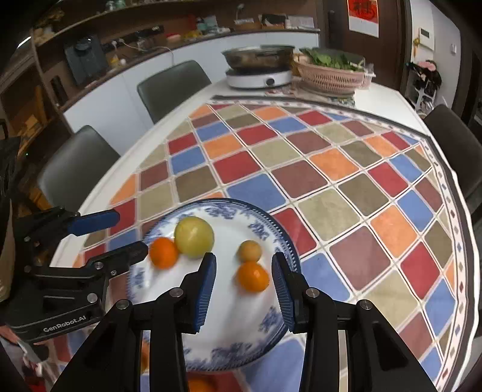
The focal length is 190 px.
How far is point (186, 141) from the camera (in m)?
0.392
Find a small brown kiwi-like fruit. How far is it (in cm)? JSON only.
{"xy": [250, 251], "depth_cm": 19.5}
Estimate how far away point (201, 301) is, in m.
0.079
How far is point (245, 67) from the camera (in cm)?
49.5
